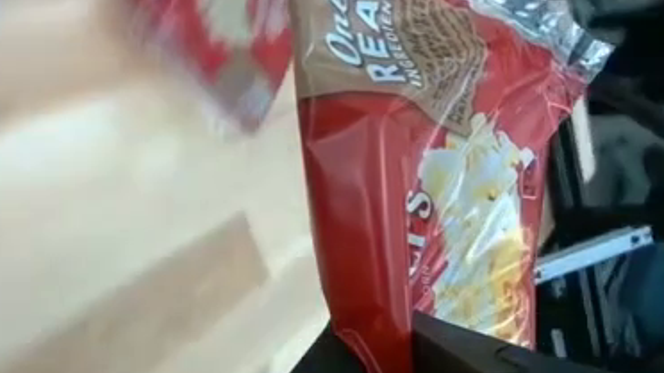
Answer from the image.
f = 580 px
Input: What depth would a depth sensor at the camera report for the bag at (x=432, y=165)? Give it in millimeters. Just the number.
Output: 108
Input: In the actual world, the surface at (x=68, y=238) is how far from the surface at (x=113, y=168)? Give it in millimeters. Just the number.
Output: 43
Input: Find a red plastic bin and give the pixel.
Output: can't see any red plastic bin
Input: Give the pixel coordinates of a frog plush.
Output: not in view
